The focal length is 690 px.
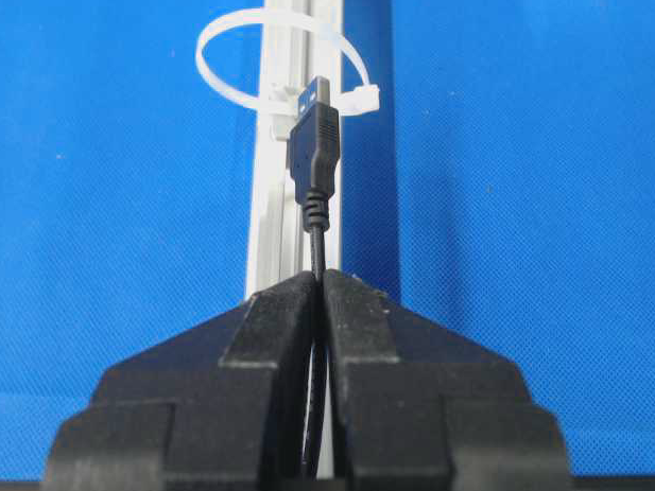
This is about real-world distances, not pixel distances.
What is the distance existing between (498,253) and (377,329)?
14.5cm

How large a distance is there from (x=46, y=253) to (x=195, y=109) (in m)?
0.076

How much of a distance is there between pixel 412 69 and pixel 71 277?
5.88 inches

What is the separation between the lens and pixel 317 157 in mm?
151

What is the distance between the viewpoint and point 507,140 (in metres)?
0.258

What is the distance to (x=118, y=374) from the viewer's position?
8.7 cm

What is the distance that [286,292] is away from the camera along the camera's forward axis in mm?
126

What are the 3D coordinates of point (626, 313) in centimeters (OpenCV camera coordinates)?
(9.9, 2.2, 22.8)

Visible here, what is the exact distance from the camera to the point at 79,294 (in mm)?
228

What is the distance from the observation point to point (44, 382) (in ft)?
0.706

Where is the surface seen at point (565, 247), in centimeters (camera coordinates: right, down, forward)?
(8.2, 0.1, 23.8)

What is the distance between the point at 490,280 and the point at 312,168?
104 millimetres

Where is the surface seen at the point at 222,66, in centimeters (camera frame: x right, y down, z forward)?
(-4.1, -7.0, 27.1)

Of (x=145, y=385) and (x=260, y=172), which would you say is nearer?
(x=145, y=385)

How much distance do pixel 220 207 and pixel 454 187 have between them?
0.276 ft

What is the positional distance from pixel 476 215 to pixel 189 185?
10.2 cm

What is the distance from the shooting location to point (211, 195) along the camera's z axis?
24.5 cm

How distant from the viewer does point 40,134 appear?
0.841 feet

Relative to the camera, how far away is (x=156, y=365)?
0.089 metres

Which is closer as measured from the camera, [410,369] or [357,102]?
[410,369]
